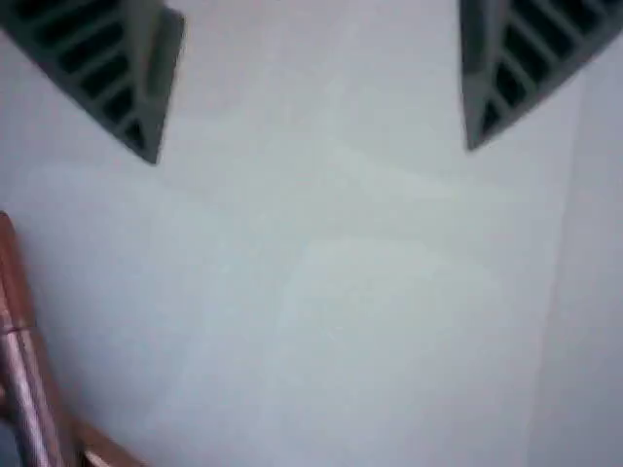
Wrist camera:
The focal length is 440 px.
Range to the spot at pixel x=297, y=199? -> It's roughly 21 centimeters from the lens.
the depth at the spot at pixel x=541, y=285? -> 22 centimeters.
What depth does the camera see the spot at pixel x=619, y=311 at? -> Approximately 22 centimeters.
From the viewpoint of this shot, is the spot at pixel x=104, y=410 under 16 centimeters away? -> Nope.
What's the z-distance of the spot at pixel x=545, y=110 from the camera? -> 20 centimeters.
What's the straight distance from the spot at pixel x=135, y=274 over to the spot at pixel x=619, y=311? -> Close to 24 centimeters.
